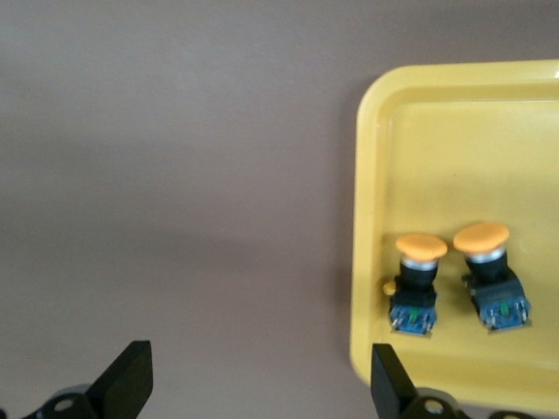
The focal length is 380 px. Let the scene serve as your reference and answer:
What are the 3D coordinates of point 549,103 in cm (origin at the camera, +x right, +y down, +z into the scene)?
(19.5, -7.7, 26.4)

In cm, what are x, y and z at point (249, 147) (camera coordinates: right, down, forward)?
(-2.6, -5.4, 32.7)

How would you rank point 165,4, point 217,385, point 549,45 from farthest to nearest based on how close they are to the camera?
point 217,385, point 165,4, point 549,45

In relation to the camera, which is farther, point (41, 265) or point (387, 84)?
point (41, 265)

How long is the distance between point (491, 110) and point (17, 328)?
0.546 metres

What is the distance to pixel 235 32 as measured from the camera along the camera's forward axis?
0.308 metres

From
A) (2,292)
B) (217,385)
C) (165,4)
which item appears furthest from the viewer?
(2,292)

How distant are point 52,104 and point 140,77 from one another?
10.1 cm

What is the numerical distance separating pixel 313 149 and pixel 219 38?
4.76 inches

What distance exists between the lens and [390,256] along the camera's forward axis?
0.319m

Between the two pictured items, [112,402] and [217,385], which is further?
[217,385]

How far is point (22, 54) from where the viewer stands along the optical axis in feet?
1.183

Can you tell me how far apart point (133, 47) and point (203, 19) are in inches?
2.75

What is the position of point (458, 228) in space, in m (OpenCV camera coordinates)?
(0.146, 0.016, 0.300)

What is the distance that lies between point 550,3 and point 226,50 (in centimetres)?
23.7

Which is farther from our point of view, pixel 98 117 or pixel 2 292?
pixel 2 292

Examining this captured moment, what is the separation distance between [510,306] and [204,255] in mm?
264

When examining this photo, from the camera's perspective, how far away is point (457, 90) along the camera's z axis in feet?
0.859

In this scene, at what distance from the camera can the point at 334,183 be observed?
0.316 m

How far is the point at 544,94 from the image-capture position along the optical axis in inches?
10.17

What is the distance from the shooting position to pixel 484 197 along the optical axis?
29.0 cm

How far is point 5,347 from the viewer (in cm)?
46.2

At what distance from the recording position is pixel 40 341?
44.5 centimetres
